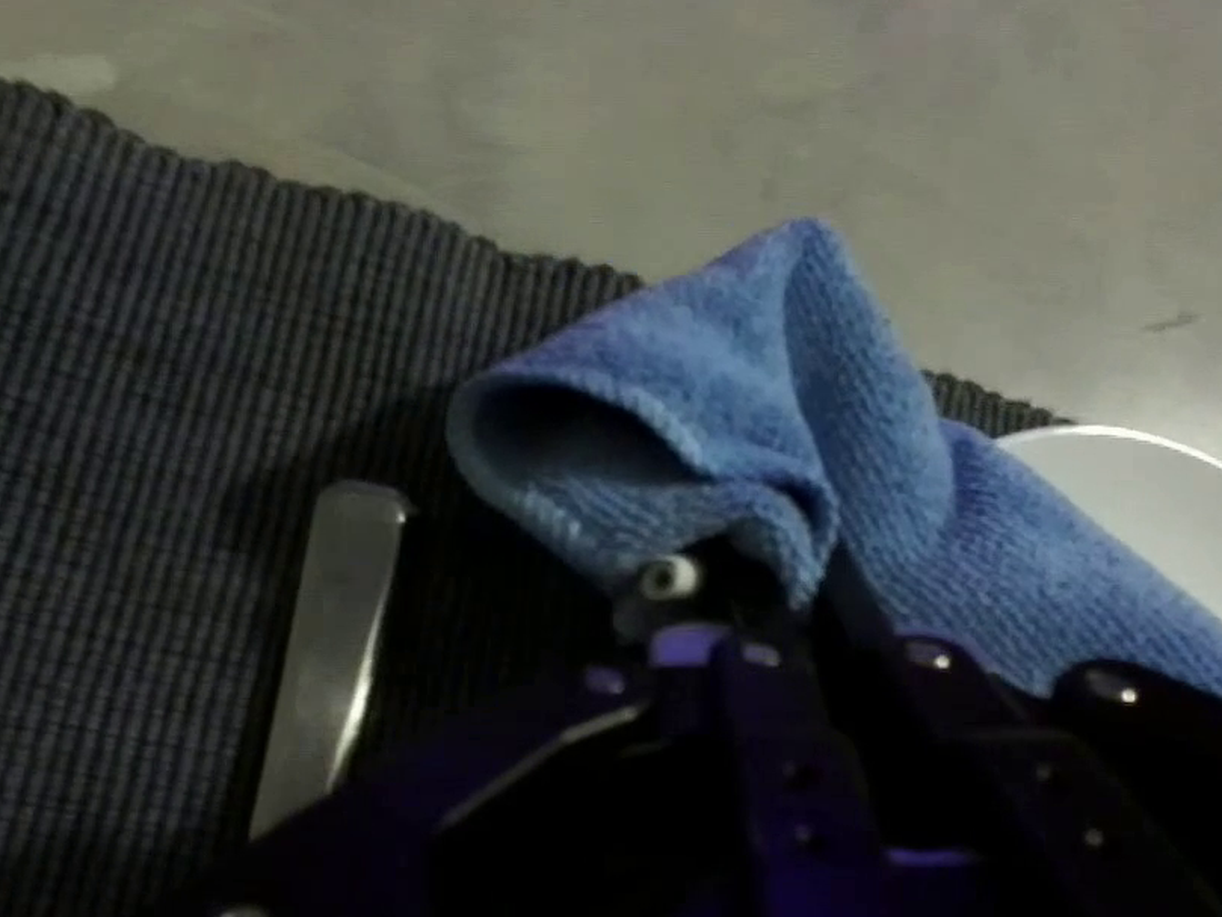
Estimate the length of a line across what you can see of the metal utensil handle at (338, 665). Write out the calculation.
Real span ≈ 1.4 cm
Endpoints: (284, 654), (374, 673)
Span in the image = √((374 − 284)² + (673 − 654)²) = 92 px
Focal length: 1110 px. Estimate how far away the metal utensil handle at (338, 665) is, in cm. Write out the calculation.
Distance = focal length × real span / span in the image = 1110 × 1.4 / 92 = 16.9 cm
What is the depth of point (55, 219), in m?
0.18
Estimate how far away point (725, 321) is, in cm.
16.2
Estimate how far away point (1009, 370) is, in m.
0.23
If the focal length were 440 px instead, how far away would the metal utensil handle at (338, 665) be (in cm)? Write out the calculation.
Distance = focal length × real span / span in the image = 440 × 1.4 / 92 = 6.7 cm
